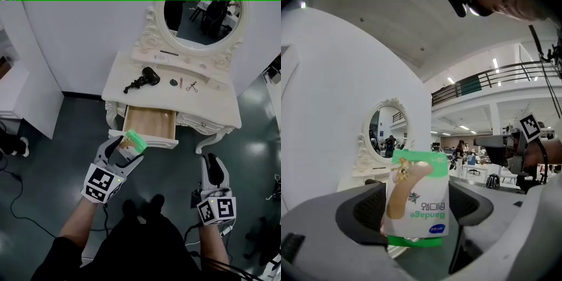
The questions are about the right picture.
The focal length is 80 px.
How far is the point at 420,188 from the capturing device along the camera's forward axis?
0.095 meters

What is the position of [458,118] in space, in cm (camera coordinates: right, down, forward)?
(197.1, -116.0, 405.7)

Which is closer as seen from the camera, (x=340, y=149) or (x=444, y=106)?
(x=340, y=149)

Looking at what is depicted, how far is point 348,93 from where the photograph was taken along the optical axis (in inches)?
21.46

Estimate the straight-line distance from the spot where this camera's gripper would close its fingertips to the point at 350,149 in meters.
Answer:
0.780

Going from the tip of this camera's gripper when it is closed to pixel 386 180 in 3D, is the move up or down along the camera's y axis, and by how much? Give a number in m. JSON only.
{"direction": "down", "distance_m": 0.324}

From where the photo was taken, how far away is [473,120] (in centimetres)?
398.0

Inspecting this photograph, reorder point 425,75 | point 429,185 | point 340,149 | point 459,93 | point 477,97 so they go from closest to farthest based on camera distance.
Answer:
1. point 429,185
2. point 340,149
3. point 477,97
4. point 459,93
5. point 425,75

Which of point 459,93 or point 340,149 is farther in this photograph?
point 459,93

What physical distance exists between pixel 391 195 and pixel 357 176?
25.36 inches

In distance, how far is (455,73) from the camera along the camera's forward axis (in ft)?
12.941

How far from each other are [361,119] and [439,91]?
159.43 inches

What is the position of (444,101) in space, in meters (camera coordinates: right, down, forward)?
(1.029, -1.713, 3.355)

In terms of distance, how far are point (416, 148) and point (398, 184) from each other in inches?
38.64

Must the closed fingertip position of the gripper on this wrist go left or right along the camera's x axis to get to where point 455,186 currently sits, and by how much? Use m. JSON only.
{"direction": "right", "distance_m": 0.040}

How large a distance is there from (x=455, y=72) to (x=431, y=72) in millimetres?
1378

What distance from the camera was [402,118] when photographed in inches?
38.27

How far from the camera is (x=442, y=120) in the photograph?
14.565 feet

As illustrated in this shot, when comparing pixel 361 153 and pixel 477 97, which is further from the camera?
pixel 477 97

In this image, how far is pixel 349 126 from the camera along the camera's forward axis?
574 mm

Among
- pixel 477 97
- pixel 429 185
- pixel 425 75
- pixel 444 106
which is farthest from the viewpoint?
pixel 425 75

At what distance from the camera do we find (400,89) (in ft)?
3.031

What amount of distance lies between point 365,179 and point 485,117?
451.8 cm

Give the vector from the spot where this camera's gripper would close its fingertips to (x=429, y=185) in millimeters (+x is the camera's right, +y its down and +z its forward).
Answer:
(9, 4, -13)

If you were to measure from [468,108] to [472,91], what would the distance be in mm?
723

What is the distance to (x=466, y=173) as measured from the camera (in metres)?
3.008

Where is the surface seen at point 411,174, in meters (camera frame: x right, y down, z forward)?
(-0.012, 0.044, 0.100)
